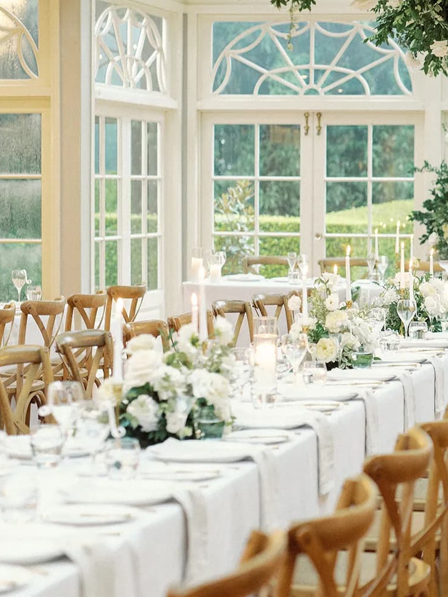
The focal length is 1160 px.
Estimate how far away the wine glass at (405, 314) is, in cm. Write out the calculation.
Edges: (398, 300), (408, 336)
Real size ≈ 18.9 cm
Size in pixels = sqrt((408 - 398)^2 + (336 - 300)^2) = 37 px
Depth = focal length * real size / size in pixels = 1160 * 18.9 / 37 = 592.5 cm
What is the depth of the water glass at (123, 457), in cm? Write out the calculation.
Edges: (125, 437), (125, 477)
Real size ≈ 10.2 cm
Size in pixels = 477 - 437 = 40 px
Depth = focal length * real size / size in pixels = 1160 * 10.2 / 40 = 295.8 cm
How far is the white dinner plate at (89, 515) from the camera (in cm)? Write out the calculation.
Edges: (42, 515), (135, 515)
Real size ≈ 20.5 cm
Size in pixels = 135 - 42 = 93 px
Depth = focal length * real size / size in pixels = 1160 * 20.5 / 93 = 255.7 cm
